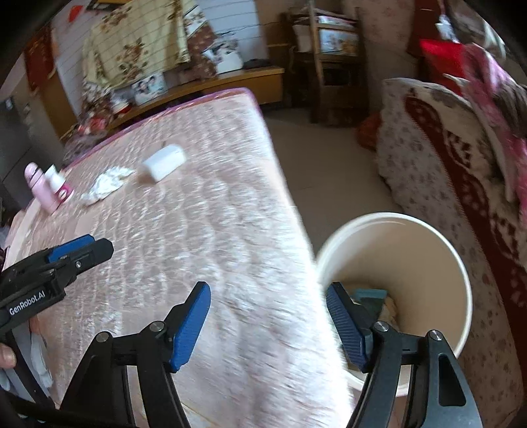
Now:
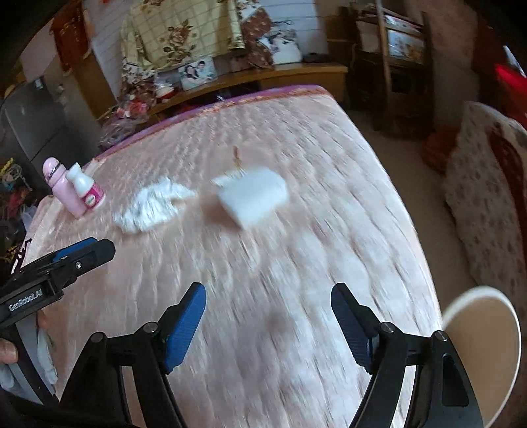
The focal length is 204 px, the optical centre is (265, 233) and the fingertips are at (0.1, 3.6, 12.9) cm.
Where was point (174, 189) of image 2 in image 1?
[121, 170]
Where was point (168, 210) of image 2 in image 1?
[117, 183]
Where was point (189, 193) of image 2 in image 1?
[130, 171]
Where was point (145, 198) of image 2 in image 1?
[101, 178]
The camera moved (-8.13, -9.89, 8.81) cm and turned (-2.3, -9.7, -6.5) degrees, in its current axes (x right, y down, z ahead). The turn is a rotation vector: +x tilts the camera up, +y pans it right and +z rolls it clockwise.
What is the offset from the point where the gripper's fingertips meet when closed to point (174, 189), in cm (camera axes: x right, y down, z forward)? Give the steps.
In image 1: (121, 170)
Lens distortion: too large to triangulate
Estimated depth ≈ 24.1 cm
Right of the camera ≈ -11.8 cm
Down from the camera ≈ -5.8 cm
From the fingertips = (right, down, depth) - fingertips = (-11.8, -5.8, 24.1) - (0.1, 3.6, 12.9) = (-11.9, -9.4, 11.2) cm
Would closing now pinch that exact spot? no
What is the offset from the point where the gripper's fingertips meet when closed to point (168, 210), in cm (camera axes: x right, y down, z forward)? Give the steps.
In image 1: (117, 183)
Lens distortion: too large to triangulate
Estimated depth ≈ 21.7 cm
Right of the camera ≈ -11.3 cm
Down from the camera ≈ -2.7 cm
From the fingertips = (right, down, depth) - fingertips = (-11.3, -2.7, 21.7) - (0.1, 3.6, 12.9) = (-11.4, -6.3, 8.8) cm
Would closing now pinch that exact spot? no
